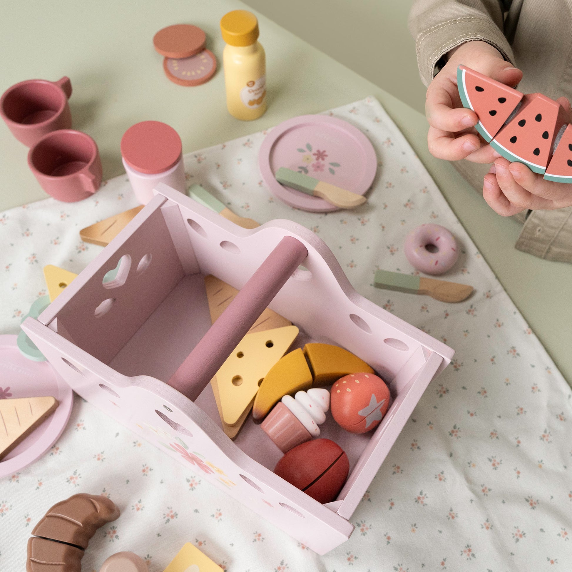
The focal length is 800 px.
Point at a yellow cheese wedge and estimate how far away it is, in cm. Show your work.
Pixel: (250, 369)
Edge pixels: (223, 419), (287, 325)
Apparent size = sqrt((287 - 223)^2 + (419 - 325)^2) = 114 px
Real size ≈ 8.3 cm
Distance from the camera = focal length * real size / apparent size = 800 * 8.3 / 114 = 58.2 cm
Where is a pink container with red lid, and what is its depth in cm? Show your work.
Pixel: (152, 158)
Edge pixels: (146, 121), (152, 197)
Apparent size = sqrt((152 - 146)^2 + (197 - 121)^2) = 76 px
Real size ≈ 6.0 cm
Distance from the camera = focal length * real size / apparent size = 800 * 6.0 / 76 = 63.2 cm
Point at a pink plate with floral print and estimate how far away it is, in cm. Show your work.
Pixel: (318, 158)
Edge pixels: (258, 156), (376, 159)
Apparent size = sqrt((376 - 258)^2 + (159 - 156)^2) = 118 px
Real size ≈ 10.5 cm
Distance from the camera = focal length * real size / apparent size = 800 * 10.5 / 118 = 71.2 cm
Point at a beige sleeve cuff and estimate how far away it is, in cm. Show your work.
Pixel: (455, 38)
Edge pixels: (416, 51), (500, 30)
Apparent size = sqrt((500 - 416)^2 + (51 - 30)^2) = 87 px
Real size ≈ 6.3 cm
Distance from the camera = focal length * real size / apparent size = 800 * 6.3 / 87 = 57.9 cm
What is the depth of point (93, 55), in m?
0.768
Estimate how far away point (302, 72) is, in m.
0.771
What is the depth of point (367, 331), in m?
0.562
